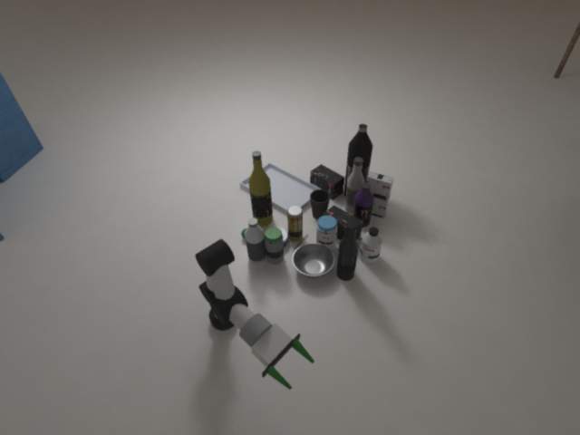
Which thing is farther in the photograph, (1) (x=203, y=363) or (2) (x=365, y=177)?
(2) (x=365, y=177)

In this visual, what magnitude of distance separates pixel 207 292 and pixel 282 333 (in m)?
0.25

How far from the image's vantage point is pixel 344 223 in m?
1.31

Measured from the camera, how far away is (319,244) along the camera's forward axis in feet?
4.22

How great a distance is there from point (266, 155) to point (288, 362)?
984mm

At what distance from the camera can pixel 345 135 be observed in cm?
185.1

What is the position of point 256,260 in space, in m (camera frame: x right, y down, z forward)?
(-0.111, 0.145, 1.279)

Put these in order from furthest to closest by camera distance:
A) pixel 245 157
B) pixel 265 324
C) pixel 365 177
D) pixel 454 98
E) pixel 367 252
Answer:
pixel 454 98 → pixel 245 157 → pixel 365 177 → pixel 367 252 → pixel 265 324

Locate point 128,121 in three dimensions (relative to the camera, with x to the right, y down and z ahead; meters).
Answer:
(-0.848, -0.501, 1.993)

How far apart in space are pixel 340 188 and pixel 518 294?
0.70 meters

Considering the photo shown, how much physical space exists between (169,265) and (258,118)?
100.4 centimetres

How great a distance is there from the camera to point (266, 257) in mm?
1284

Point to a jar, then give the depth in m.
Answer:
(326,232), 1.244 m

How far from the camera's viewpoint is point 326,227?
1237 mm

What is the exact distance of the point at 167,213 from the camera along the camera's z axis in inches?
58.47

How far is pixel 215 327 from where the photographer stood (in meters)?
1.11

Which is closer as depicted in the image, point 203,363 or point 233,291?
point 233,291

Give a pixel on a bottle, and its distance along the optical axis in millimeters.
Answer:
(371,246), 1218 millimeters

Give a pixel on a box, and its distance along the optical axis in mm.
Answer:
(380, 192), 1362 mm

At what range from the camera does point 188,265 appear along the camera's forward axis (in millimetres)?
1298

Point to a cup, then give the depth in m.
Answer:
(319,207), 1.381 m
